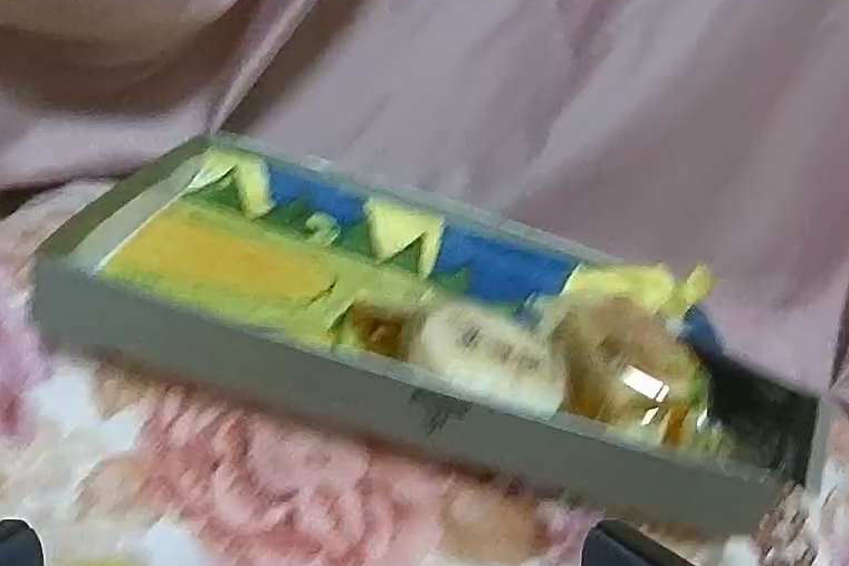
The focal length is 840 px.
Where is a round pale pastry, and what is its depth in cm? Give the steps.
Location: (479, 351)
Opposite edges: (414, 323), (566, 390)
Size in pixels = sqrt((566 - 414)**2 + (390 - 323)**2) = 166 px
True size ~ 7.7 cm
Depth = focal length * true size / size in pixels = 840 * 7.7 / 166 = 39.0 cm
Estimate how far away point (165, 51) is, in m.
0.516
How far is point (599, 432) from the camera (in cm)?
32.4
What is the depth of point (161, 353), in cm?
35.0
